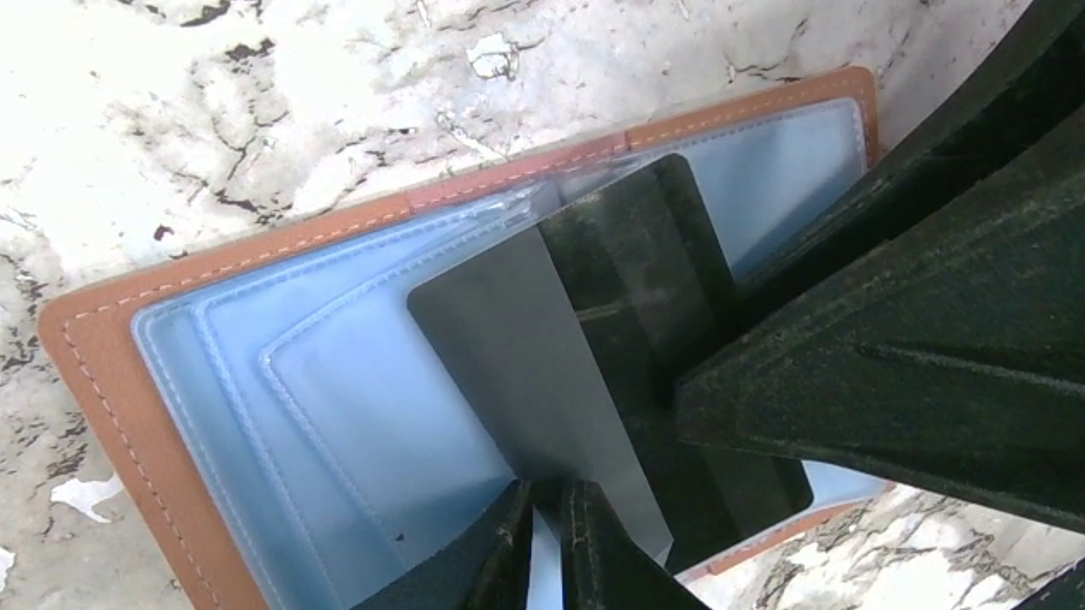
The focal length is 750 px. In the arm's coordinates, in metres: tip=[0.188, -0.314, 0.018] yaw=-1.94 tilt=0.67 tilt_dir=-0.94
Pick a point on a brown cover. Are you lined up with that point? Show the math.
Brown cover: pixel (86, 341)
Going straight down, the gripper lands at: (532, 479)
Error right in the picture ≈ -0.074 m
Error up in the picture ≈ 0.038 m
Picture right, in the arm's axes = (cos(yaw), sin(yaw)) = (cos(-1.94), sin(-1.94)) = (-0.361, -0.933)
Picture up, in the arm's axes = (-sin(yaw), cos(yaw)) = (0.933, -0.361)
Move = error right * picture right + error up * picture up = -0.074 * (-0.361, -0.933) + 0.038 * (0.933, -0.361) = (0.062, 0.055) m
Goal = tip + move = (0.188, -0.314) + (0.062, 0.055) = (0.250, -0.259) m
Length of the move = sqrt(0.062^2 + 0.055^2) = 0.083 m
Lined up (within 0.02 m)? 0.083 >= 0.02, so no
